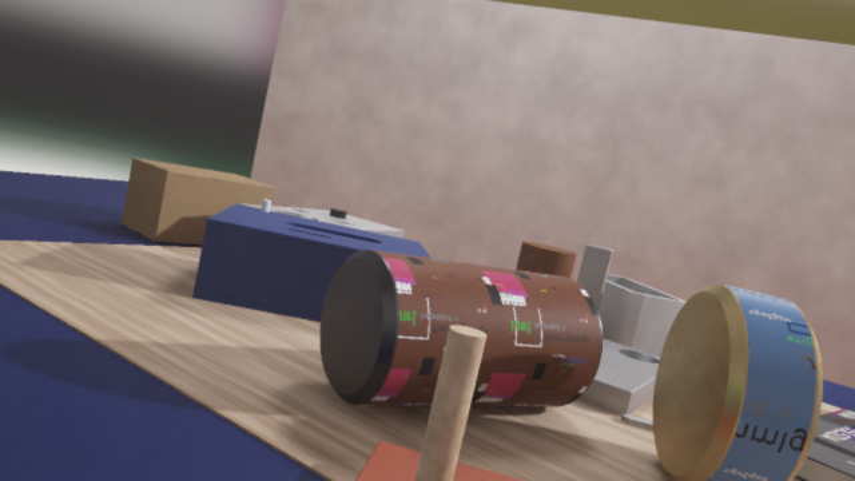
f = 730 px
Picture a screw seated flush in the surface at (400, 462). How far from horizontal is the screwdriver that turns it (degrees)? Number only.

90

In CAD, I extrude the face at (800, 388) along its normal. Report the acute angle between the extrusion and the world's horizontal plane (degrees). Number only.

21

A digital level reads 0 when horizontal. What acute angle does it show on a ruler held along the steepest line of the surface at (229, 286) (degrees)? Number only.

90

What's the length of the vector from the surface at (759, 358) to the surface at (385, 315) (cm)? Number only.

14

